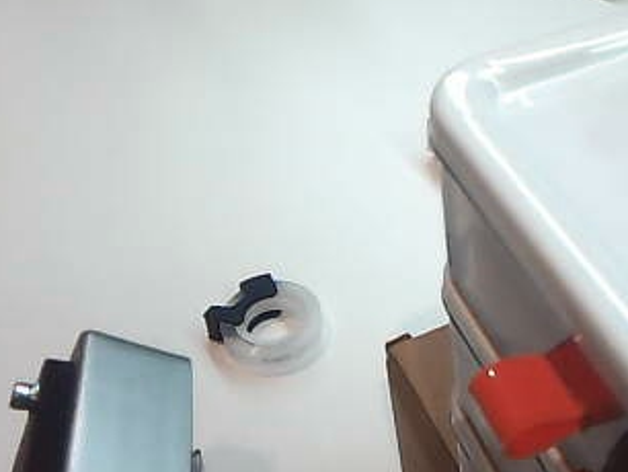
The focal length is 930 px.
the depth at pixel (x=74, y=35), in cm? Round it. Roughly 73 centimeters.
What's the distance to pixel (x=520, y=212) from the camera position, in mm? Roughly 159 millimeters.
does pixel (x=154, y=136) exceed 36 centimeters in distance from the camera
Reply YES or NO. YES.
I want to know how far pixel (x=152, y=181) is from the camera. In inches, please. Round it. Roughly 23 inches.
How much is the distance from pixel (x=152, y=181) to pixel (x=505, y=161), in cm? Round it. Roughly 44 centimeters.
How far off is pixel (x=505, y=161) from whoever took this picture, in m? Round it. Roughly 0.17 meters.
